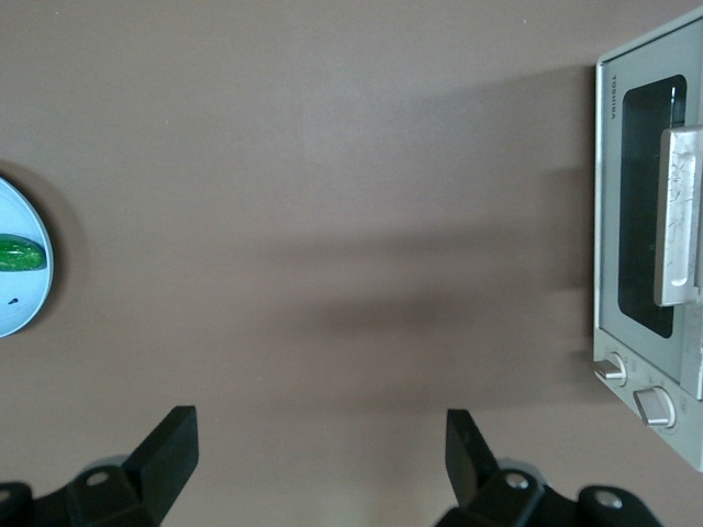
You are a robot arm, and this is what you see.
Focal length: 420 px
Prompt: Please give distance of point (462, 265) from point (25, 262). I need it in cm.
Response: About 52.7 cm

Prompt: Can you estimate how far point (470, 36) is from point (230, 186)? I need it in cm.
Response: About 32.0 cm

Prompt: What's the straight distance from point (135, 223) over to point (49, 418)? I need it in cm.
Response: About 31.2 cm

